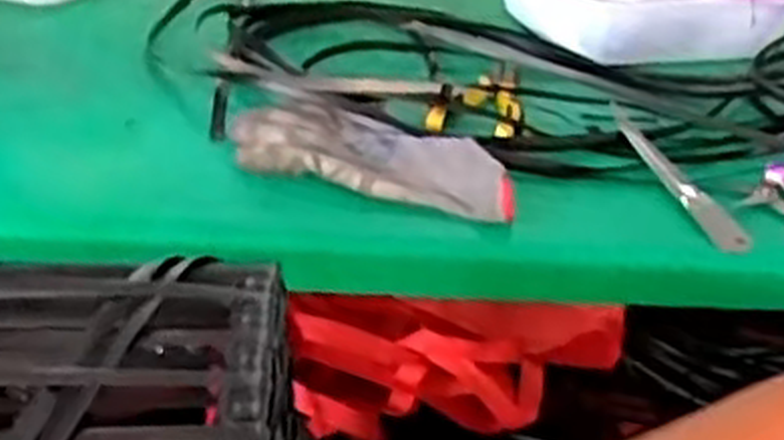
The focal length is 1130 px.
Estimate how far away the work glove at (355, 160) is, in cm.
75.6
